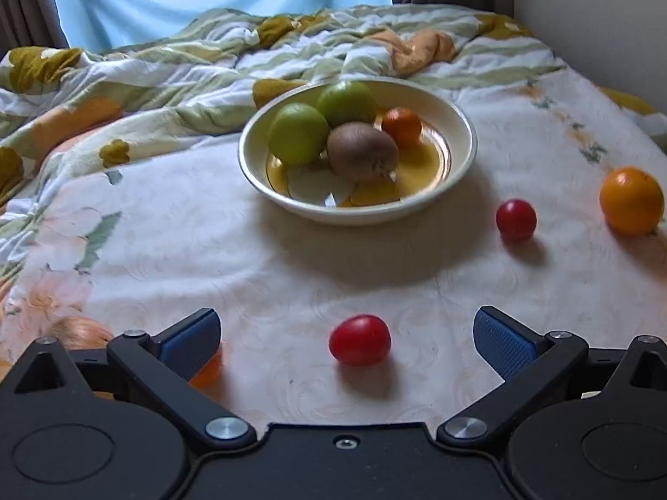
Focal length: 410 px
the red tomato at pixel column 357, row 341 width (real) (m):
0.034
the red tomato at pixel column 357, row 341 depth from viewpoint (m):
0.212
